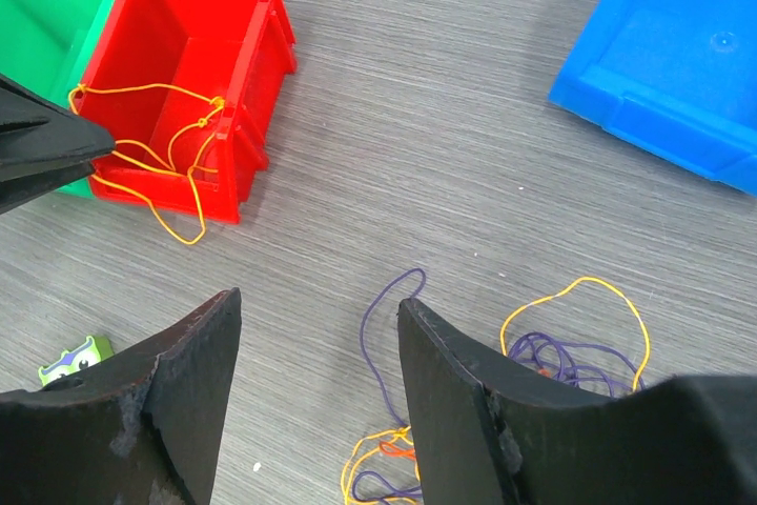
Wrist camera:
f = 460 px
Q1. Is the red bin at 210,46 left or right of the robot hand?
A1. left

Q2. Is the green bin at 31,37 left or right of the robot hand?
A2. left

Q3. Is the green owl toy left or right of the robot hand?
A3. left

Q4. Approach-axis distance from fingertips to the red bin at 210,46, please.
A4. 311 mm

Q5. Estimate how much forward motion is left before the fingertips come level with the green owl toy.
A5. 65 mm

Q6. Does the TCP fall short of the green bin at 31,37 after 100 mm along its heading? Yes or no?
A6. yes

